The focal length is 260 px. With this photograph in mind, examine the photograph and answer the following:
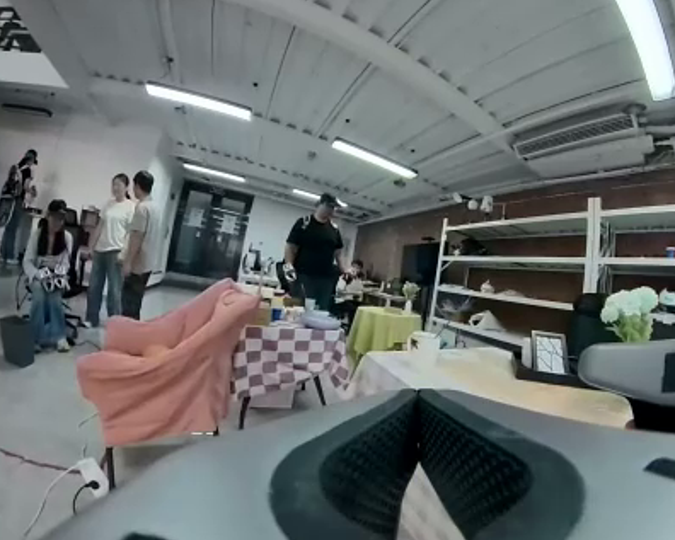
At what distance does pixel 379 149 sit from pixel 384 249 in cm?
269.7

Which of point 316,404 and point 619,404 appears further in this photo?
point 316,404

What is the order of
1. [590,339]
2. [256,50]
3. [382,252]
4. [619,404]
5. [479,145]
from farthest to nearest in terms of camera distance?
1. [382,252]
2. [479,145]
3. [256,50]
4. [590,339]
5. [619,404]

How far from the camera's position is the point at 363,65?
199.1 centimetres

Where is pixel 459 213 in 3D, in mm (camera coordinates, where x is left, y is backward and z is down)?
(-1931, -3774, -931)

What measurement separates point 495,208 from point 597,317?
193.2 cm

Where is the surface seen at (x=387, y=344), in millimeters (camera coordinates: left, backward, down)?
(-393, -2045, 620)

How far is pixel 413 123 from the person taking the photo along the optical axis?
267.2cm

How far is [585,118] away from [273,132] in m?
3.886

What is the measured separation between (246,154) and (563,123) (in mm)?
4932

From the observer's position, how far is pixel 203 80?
2.606m

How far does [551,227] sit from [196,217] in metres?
6.516

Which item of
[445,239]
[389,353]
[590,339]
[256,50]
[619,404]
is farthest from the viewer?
[445,239]

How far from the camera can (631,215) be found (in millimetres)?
1162

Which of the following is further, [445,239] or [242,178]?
[242,178]

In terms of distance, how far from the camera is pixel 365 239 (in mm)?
6683

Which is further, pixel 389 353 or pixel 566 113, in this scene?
pixel 566 113

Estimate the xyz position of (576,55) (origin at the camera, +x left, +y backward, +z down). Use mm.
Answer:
(-1602, -992, -1627)

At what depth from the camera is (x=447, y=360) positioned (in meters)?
0.702

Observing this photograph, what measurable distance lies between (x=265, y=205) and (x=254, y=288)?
4.504 metres

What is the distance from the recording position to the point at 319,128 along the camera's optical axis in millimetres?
3319

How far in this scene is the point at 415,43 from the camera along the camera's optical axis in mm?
1573

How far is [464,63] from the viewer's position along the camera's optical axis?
159.0 cm
